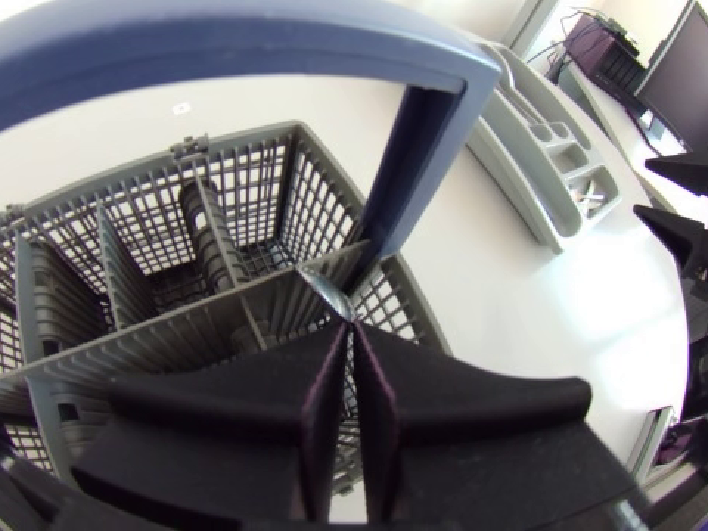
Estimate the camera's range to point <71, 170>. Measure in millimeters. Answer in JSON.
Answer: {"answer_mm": 226}
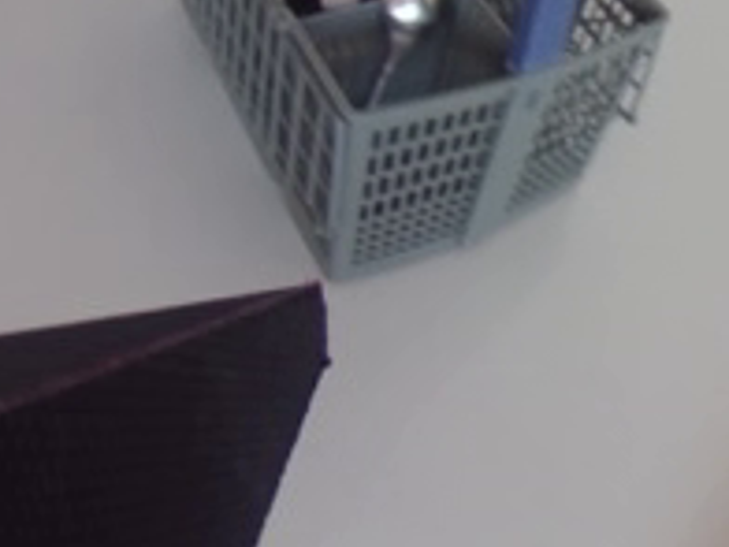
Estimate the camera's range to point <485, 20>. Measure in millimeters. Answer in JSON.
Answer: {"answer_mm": 310}
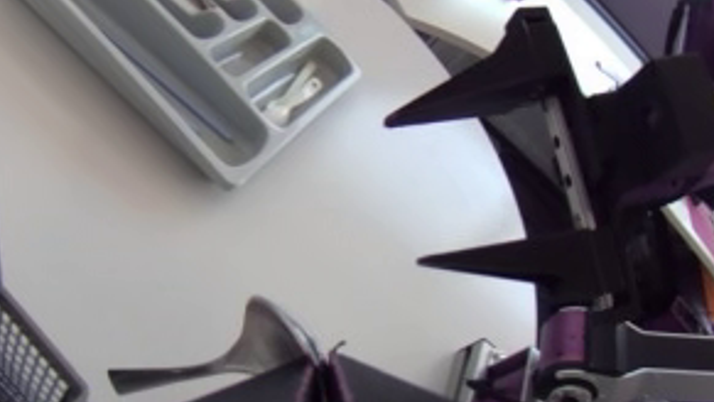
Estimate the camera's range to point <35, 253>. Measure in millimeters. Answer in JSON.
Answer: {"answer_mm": 349}
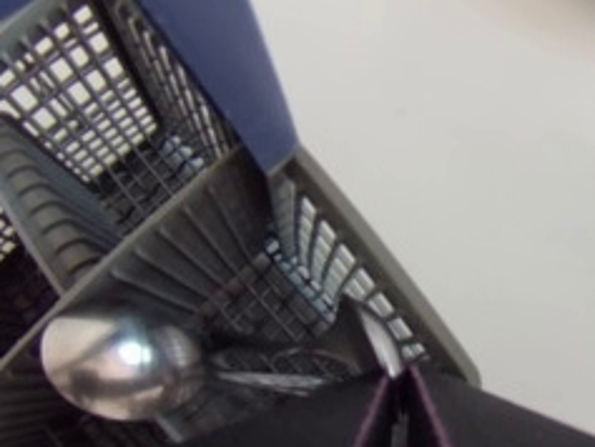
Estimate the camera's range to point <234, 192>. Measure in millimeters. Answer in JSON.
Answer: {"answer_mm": 147}
